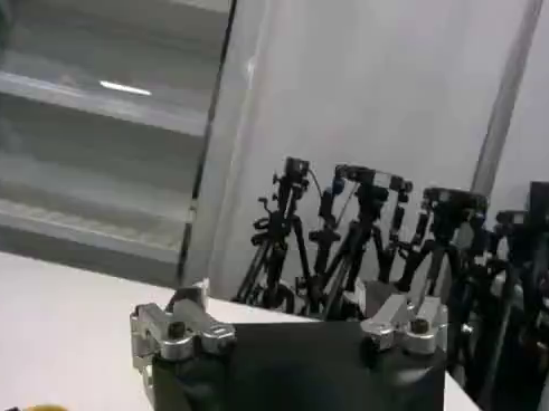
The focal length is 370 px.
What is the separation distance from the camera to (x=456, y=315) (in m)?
1.099

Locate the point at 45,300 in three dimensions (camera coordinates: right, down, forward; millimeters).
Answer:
(-285, 119, 456)

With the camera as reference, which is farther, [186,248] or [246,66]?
[246,66]

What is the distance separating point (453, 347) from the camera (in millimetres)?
1058

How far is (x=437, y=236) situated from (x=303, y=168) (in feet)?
1.724

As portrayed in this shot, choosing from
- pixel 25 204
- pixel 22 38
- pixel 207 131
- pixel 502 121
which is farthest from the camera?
pixel 502 121

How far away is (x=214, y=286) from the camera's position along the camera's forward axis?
152.4 centimetres

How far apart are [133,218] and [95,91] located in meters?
0.514

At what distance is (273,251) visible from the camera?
103.1 centimetres

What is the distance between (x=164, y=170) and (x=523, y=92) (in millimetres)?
1496

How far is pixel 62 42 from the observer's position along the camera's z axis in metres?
1.363

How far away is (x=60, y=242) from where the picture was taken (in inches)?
54.00

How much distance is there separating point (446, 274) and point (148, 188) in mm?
1086

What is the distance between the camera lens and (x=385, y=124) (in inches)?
61.48

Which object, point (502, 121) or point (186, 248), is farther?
point (502, 121)

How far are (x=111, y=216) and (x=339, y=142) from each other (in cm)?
93.1

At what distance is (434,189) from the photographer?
125.5 cm

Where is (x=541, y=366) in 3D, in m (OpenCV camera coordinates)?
(0.835, 0.504, 1.129)

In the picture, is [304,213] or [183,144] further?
[304,213]

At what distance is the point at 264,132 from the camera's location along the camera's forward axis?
153.4 centimetres

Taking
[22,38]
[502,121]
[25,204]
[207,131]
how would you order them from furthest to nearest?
[502,121]
[22,38]
[25,204]
[207,131]

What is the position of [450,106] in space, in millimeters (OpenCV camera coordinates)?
(739, -416, 1553)

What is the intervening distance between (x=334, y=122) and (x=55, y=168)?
1101mm
